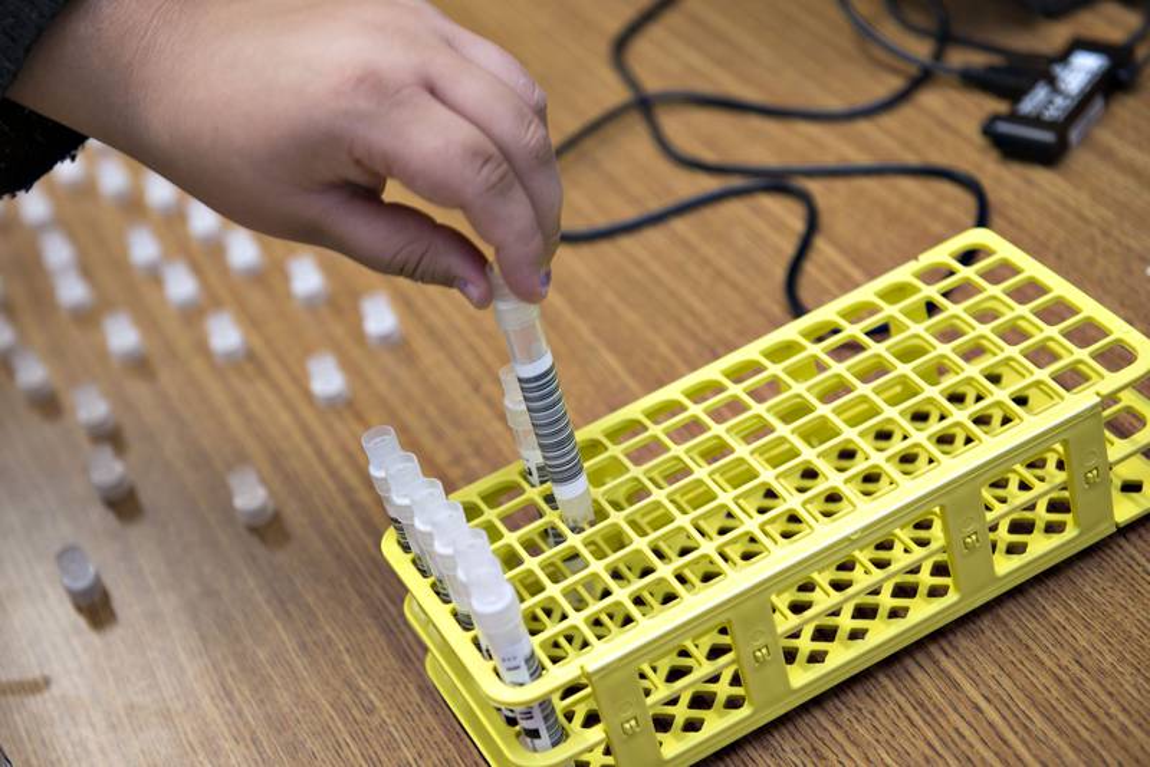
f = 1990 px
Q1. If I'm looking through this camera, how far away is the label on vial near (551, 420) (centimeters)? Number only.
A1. 47.8

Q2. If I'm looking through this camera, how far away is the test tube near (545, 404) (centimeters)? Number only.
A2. 47.6

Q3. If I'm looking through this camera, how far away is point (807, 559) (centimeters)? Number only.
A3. 46.6

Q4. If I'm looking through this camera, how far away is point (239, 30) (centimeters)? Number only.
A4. 45.1

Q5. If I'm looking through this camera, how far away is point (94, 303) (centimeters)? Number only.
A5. 67.4

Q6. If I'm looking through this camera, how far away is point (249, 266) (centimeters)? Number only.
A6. 66.7

